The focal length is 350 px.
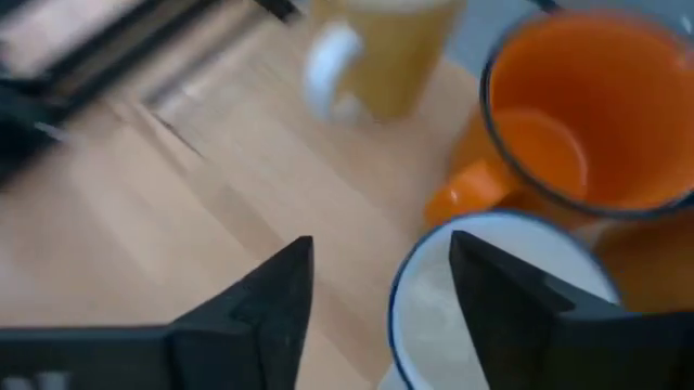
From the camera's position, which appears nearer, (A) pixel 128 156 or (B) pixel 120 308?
(B) pixel 120 308

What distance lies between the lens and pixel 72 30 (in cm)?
45.8

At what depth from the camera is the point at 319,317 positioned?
0.362m

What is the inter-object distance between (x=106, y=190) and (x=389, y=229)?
33.4 centimetres

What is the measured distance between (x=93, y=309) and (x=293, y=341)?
1.303ft

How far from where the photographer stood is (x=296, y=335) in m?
0.086

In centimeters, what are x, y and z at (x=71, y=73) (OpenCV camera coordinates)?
(-34.9, -15.7, 44.0)

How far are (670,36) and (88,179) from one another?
53.3cm

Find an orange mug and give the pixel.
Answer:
[574, 108]

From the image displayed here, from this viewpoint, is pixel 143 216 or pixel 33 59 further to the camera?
pixel 33 59

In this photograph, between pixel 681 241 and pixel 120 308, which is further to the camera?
pixel 120 308

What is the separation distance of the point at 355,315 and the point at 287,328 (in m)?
0.300

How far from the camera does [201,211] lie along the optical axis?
0.399 metres

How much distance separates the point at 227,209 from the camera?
0.398 metres

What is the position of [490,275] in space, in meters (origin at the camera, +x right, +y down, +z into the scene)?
(0.034, 0.018, 0.081)

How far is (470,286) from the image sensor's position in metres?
0.091

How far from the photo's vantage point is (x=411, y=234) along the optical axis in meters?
0.383

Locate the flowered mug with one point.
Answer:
(434,314)

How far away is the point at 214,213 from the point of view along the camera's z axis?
39.8 centimetres
